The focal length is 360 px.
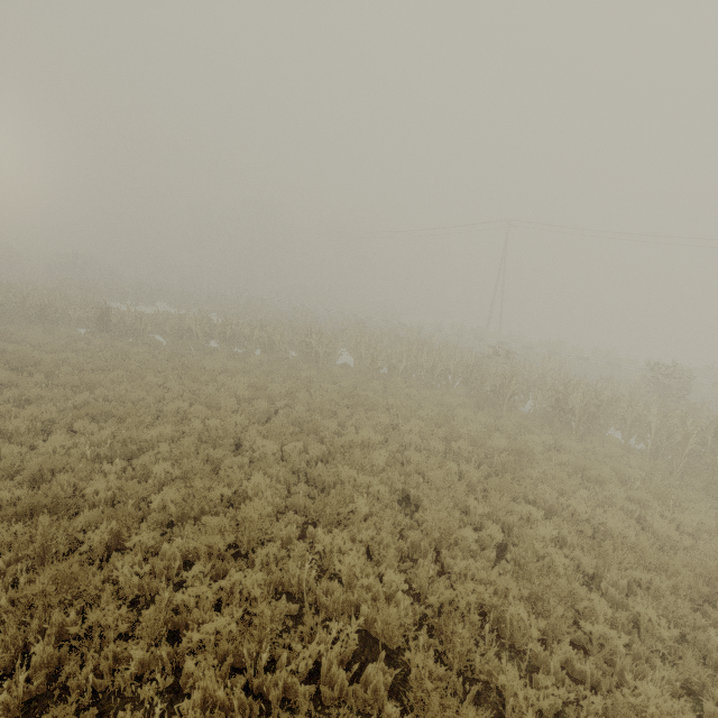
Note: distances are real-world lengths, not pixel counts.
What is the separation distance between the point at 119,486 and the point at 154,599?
2682 millimetres

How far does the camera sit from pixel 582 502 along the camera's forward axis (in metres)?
7.45

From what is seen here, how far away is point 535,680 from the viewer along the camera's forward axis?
423 centimetres

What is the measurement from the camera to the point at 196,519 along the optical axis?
632 cm

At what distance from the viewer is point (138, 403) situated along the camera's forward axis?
1062 centimetres

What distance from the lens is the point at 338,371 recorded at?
16.3 meters

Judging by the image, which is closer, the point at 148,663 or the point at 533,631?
the point at 148,663

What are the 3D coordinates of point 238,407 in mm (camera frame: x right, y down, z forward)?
(-3855, 1560, 11477)

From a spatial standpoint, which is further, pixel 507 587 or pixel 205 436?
pixel 205 436

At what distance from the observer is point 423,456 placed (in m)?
9.07

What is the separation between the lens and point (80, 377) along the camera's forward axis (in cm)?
1169

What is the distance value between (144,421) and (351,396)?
23.7 ft

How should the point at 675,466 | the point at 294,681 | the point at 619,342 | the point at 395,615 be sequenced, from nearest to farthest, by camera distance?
the point at 294,681
the point at 395,615
the point at 675,466
the point at 619,342

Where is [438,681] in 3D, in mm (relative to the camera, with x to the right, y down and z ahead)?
(920, 3752, 4176)

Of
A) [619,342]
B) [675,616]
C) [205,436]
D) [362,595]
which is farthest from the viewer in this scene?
[619,342]

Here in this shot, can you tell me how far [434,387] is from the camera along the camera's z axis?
15570 mm

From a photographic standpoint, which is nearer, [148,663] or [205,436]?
[148,663]

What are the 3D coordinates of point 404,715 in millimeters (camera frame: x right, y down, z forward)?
(493, 3866, 3896)

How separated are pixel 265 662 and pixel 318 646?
621 mm

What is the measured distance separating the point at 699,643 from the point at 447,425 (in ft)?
22.7

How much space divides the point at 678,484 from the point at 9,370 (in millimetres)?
20431
